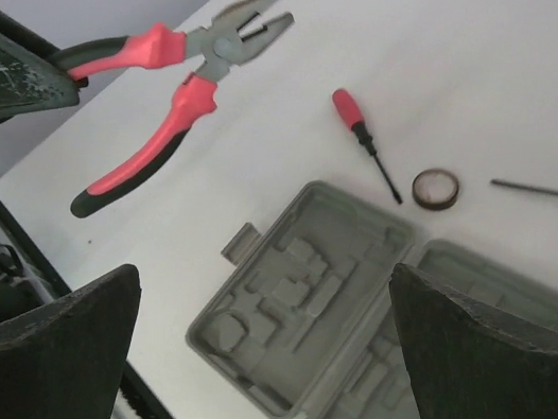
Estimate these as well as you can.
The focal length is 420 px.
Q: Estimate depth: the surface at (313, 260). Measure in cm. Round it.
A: about 38 cm
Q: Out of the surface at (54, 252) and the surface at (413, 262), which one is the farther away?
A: the surface at (54, 252)
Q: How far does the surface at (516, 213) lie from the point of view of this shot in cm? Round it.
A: about 37 cm
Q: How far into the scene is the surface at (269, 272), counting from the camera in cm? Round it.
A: about 39 cm
